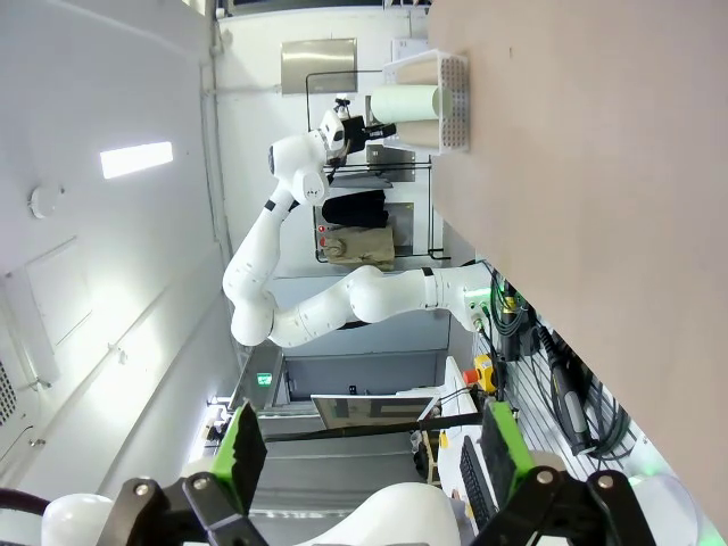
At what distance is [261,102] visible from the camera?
150.08 inches

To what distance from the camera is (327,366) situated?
4.78 meters

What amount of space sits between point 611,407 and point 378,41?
4.03 m

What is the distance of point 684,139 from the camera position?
230 millimetres

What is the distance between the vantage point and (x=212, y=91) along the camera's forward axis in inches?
141.79

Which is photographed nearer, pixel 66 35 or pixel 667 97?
pixel 667 97

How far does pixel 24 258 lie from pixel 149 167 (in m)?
1.44

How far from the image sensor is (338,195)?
420.9 centimetres

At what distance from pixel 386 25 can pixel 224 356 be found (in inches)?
149.86

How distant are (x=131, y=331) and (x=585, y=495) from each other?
2768 mm

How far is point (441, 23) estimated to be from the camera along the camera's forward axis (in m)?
0.87

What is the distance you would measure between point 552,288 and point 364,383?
14.964 feet

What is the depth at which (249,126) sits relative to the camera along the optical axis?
3.90 m

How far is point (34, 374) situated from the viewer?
4.603 ft

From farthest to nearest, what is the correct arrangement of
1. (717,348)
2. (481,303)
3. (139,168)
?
1. (139,168)
2. (481,303)
3. (717,348)

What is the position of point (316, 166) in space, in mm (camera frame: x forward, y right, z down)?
(929, -118, -277)

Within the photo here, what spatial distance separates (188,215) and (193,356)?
4.053ft

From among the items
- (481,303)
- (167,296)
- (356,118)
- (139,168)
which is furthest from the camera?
(167,296)

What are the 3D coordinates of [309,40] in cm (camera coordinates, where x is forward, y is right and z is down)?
(358.8, -57.4, -245.0)

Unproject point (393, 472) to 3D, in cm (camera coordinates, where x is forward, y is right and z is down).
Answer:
(303.8, 20.3, 148.7)

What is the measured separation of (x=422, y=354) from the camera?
467.0 cm

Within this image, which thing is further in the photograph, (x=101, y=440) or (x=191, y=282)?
(x=191, y=282)
